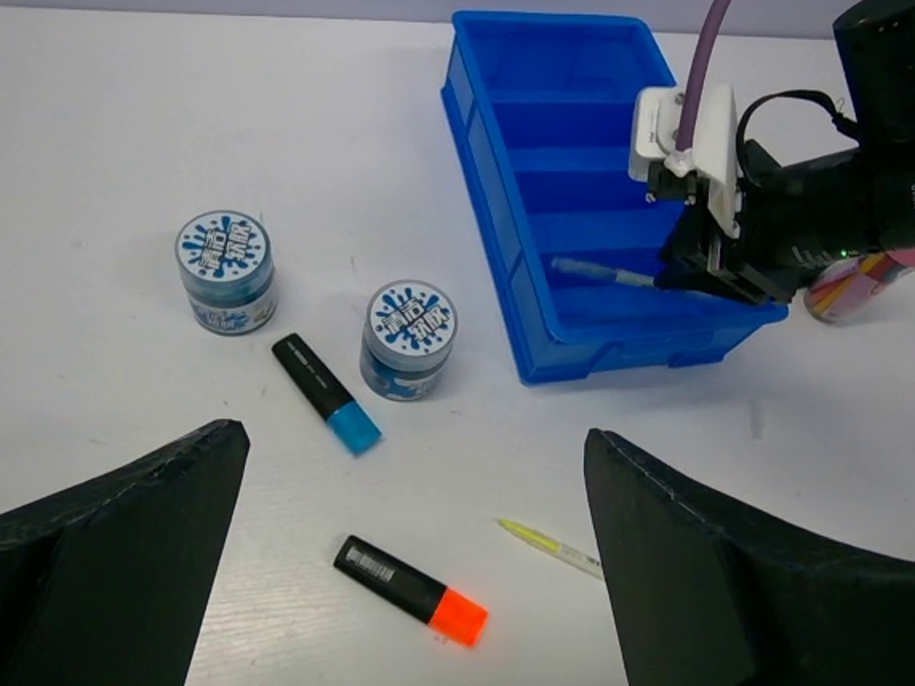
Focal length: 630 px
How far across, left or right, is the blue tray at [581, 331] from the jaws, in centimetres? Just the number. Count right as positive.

10.3

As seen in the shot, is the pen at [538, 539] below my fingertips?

Yes.

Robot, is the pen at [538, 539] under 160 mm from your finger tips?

No.

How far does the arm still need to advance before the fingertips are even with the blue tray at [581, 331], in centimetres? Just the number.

21.2

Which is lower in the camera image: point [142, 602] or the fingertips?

Point [142, 602].

